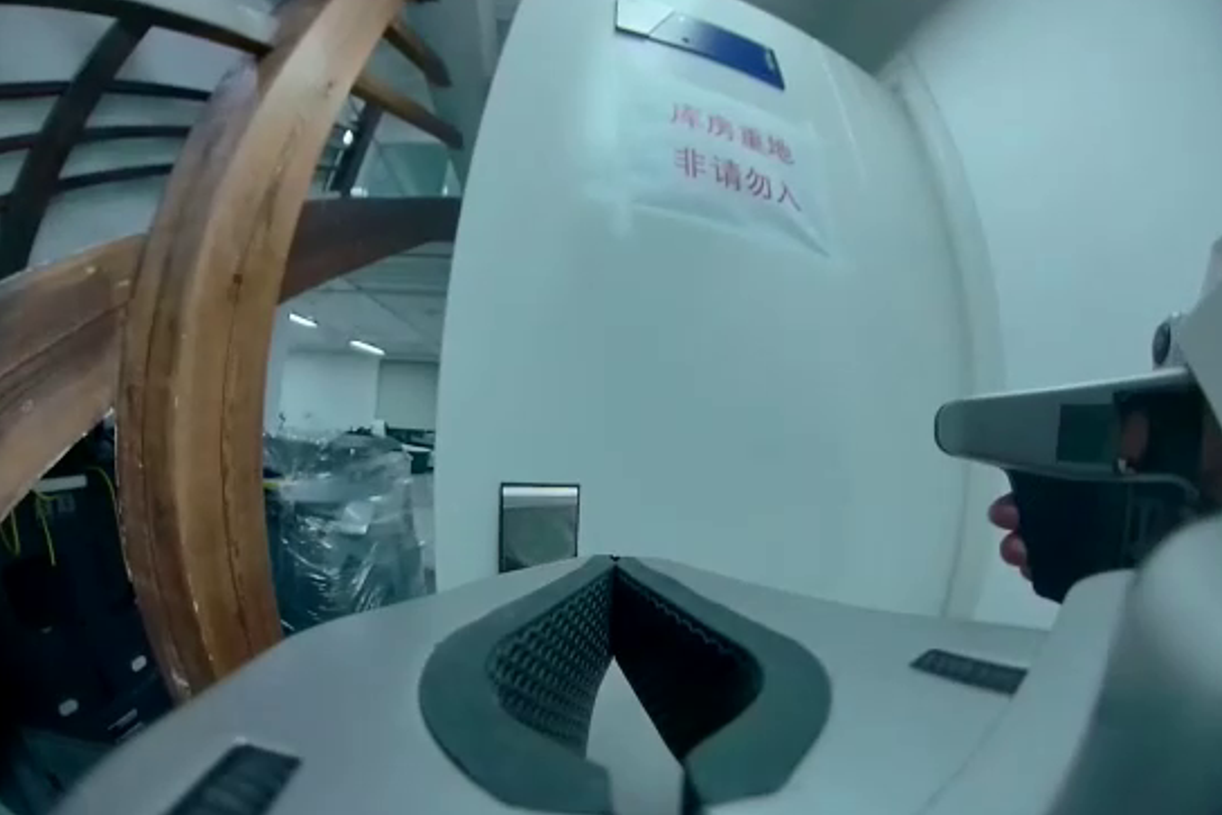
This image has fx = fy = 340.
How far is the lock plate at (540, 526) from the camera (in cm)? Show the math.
Actual size ≈ 6.5 cm
Edge pixels: (499, 527), (578, 527)
Size in pixels = 578 − 499 = 79 px
Distance = focal length × actual size ÷ size in pixels = 340 × 6.5 ÷ 79 = 28.0 cm
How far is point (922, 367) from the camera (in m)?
0.43
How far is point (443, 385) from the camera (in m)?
0.26
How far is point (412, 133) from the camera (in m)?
1.98
